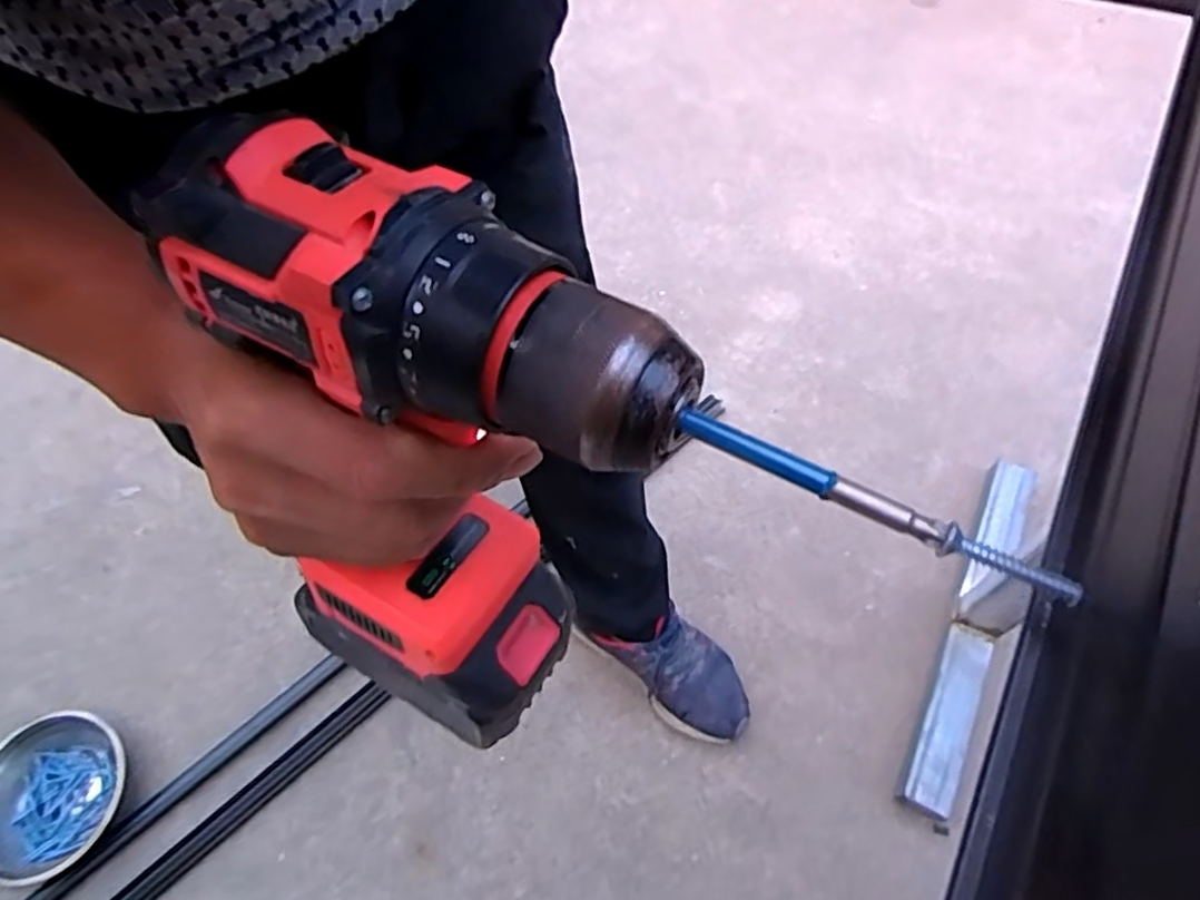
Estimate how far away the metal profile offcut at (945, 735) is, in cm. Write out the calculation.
Edges: (971, 628), (921, 812)
True size ≈ 23.5 cm
Size in pixels = √((971 - 921)² + (812 - 628)²) = 191 px
Focal length ≈ 740 px
Distance from the camera = focal length · true size / size in pixels = 740 · 23.5 / 191 = 91.0 cm
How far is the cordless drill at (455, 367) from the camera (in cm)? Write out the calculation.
Edges: (196, 127), (655, 468)
True size ≈ 19.3 cm
Size in pixels = √((655 - 196)² + (468 - 127)²) = 572 px
Distance from the camera = focal length · true size / size in pixels = 740 · 19.3 / 572 = 25.0 cm
